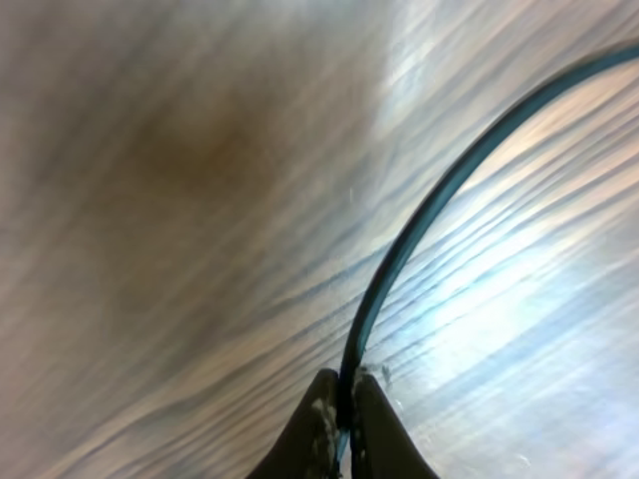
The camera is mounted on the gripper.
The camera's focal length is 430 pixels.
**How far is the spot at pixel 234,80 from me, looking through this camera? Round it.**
14 centimeters

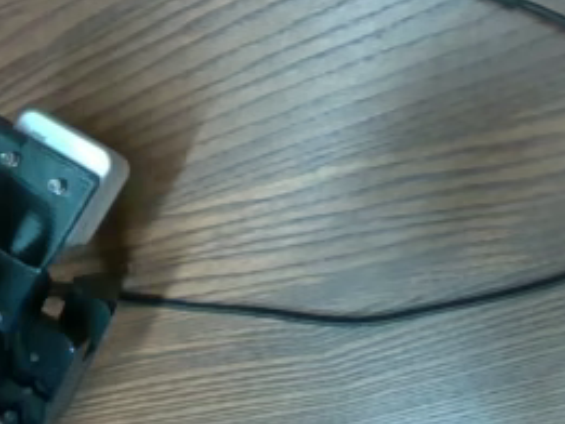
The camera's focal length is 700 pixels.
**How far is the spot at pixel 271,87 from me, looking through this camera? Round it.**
34 centimeters

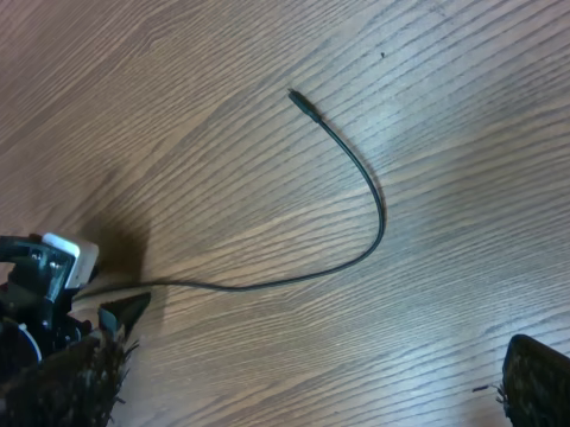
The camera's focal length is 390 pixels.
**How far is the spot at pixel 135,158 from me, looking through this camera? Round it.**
41 centimeters

